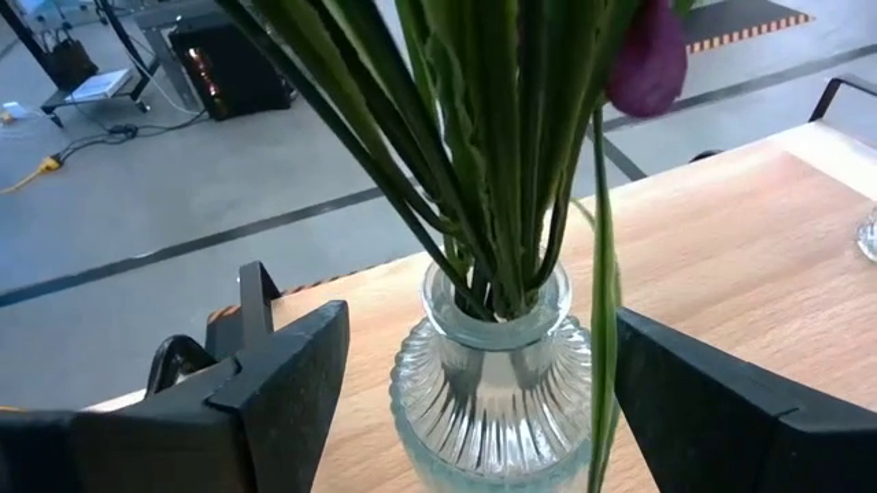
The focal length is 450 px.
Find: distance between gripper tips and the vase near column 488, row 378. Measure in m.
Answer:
0.012m
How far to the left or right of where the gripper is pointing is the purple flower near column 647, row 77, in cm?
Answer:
Right by 1.5cm
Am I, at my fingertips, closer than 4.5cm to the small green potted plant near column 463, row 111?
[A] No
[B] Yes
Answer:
[A]
